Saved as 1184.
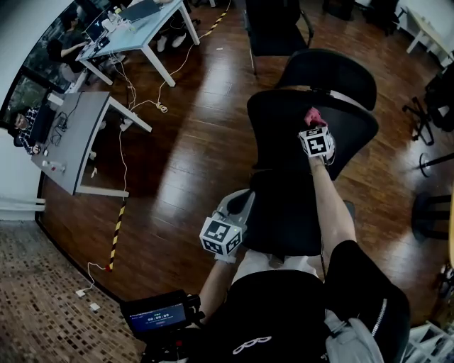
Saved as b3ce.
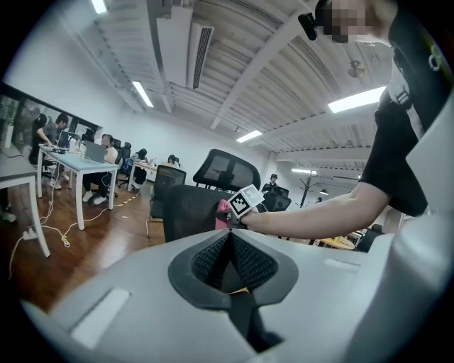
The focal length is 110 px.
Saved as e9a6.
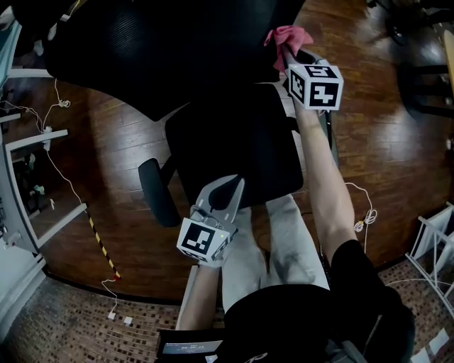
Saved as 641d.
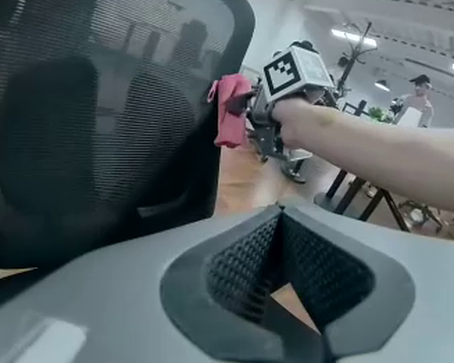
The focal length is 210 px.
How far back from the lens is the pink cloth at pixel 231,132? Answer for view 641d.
39 centimeters
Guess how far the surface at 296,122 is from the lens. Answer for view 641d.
25 centimeters
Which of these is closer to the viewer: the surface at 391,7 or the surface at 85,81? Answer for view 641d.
the surface at 85,81
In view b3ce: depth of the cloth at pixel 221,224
40 centimeters
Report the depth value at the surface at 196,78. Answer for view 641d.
35 centimeters
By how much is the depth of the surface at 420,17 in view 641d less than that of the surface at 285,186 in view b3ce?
306 centimeters
